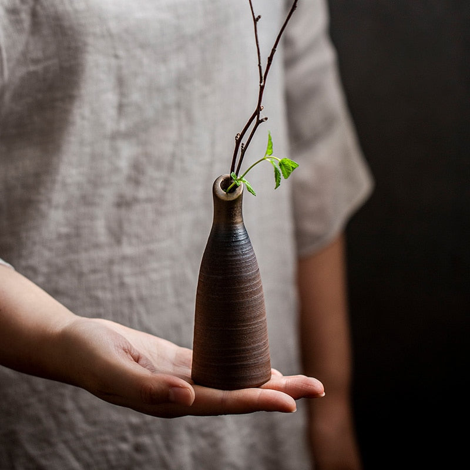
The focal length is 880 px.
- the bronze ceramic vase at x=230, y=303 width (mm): 41
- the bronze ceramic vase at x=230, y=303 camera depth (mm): 538
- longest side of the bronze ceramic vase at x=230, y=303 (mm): 132
